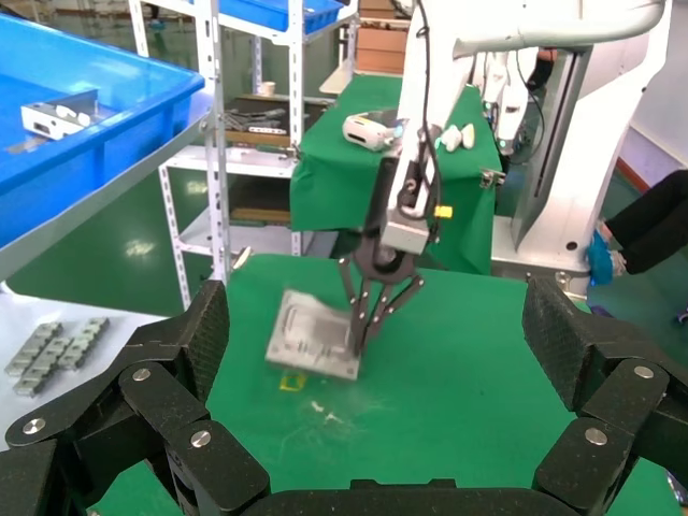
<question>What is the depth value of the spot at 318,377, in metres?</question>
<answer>Approximately 0.519 metres.</answer>
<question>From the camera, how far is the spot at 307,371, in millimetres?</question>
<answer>522 millimetres, roughly.</answer>
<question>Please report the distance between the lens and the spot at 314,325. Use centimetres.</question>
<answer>I'd say 53.9 centimetres.</answer>
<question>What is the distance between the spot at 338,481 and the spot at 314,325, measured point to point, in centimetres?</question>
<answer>That's roughly 17.5 centimetres.</answer>
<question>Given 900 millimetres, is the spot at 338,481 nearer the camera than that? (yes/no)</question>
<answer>Yes.</answer>
